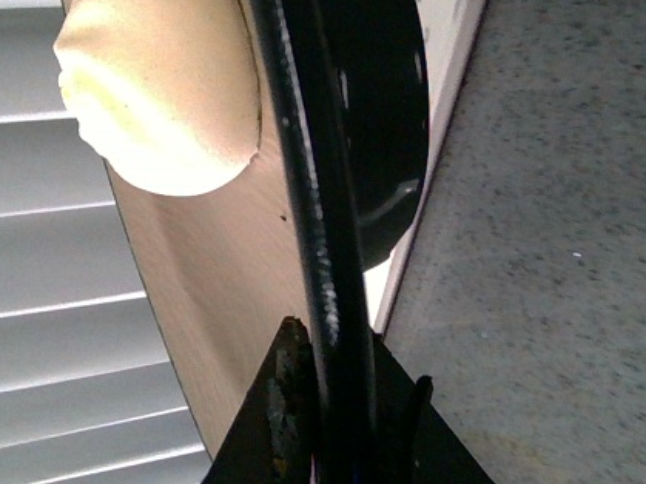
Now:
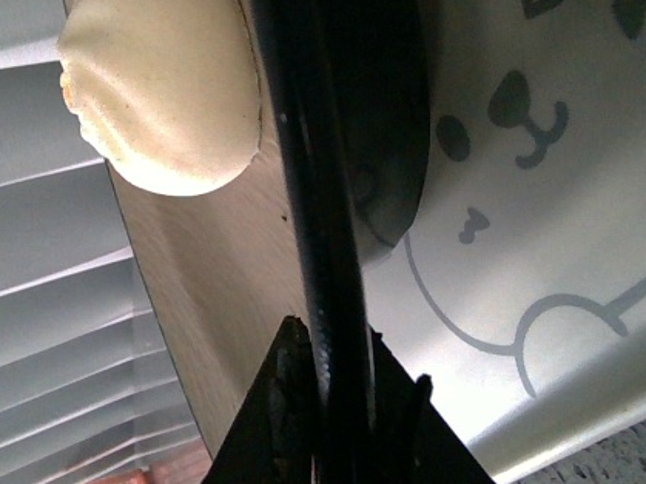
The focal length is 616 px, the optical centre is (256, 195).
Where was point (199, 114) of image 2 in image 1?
moved
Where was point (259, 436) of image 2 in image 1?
on the gripper
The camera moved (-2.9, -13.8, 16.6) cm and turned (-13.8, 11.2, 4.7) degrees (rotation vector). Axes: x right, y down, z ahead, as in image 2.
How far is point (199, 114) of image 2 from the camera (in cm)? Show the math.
Same point in image 1: it moved, so can't triangulate
Depth by eye ≈ 13.9 cm
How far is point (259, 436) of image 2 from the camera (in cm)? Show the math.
Same point in image 1: it moves with the camera, so can't triangulate
Depth by eye ≈ 7.0 cm
